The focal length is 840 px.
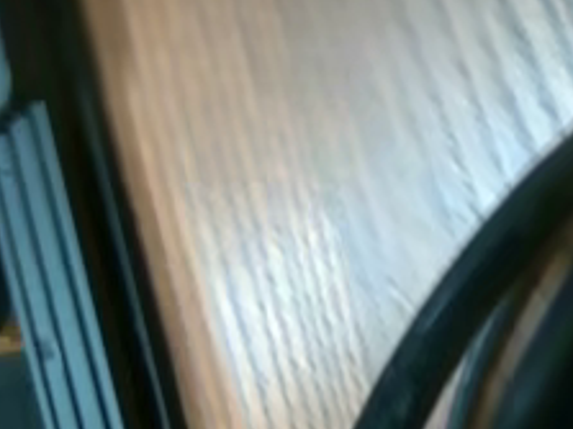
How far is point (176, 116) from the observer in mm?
219

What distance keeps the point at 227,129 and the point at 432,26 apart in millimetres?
70

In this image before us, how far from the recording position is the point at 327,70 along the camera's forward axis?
0.17 m

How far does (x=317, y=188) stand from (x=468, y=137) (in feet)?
0.14

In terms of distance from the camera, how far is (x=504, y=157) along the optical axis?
0.14 m

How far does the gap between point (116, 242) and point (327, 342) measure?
0.08 meters

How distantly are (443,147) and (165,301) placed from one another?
4.59 inches

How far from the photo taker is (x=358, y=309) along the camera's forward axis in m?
0.17

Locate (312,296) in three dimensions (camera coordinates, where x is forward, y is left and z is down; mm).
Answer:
(186, -6, 18)

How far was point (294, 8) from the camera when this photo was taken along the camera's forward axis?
17.5cm

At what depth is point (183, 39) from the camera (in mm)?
211

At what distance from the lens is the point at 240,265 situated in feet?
0.68

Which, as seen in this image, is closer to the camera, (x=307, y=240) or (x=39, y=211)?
(x=307, y=240)

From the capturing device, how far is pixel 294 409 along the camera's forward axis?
20.0cm

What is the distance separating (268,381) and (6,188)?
0.372ft

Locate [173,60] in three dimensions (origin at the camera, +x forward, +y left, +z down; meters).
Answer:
(0.216, 0.028, -0.039)

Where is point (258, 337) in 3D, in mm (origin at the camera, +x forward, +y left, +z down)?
(207, 7, 30)

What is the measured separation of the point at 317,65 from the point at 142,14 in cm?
7.1

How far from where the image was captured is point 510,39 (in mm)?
133
